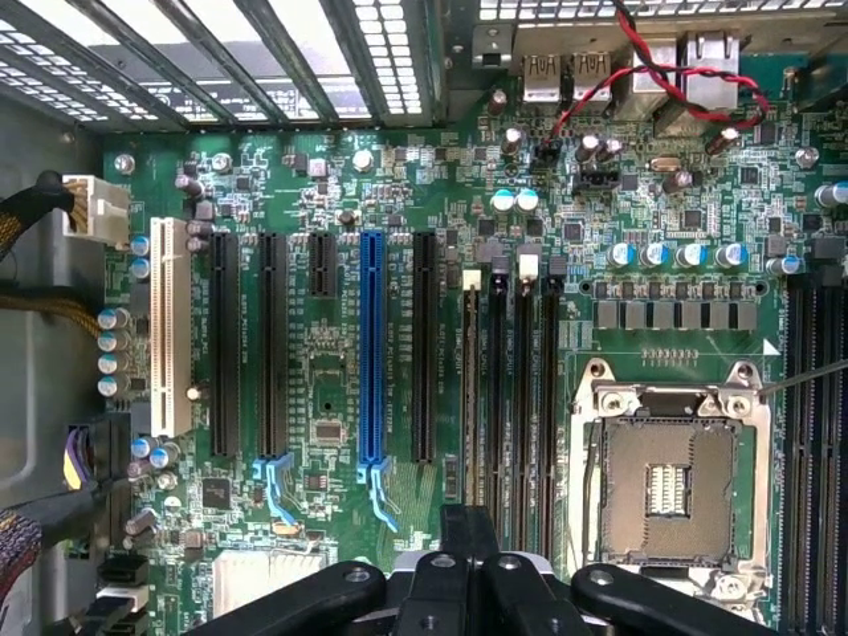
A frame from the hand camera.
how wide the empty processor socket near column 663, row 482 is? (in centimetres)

About 5 centimeters.

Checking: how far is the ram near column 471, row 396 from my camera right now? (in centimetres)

About 21 centimeters.

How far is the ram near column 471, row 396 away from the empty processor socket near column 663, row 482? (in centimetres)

About 8 centimeters.

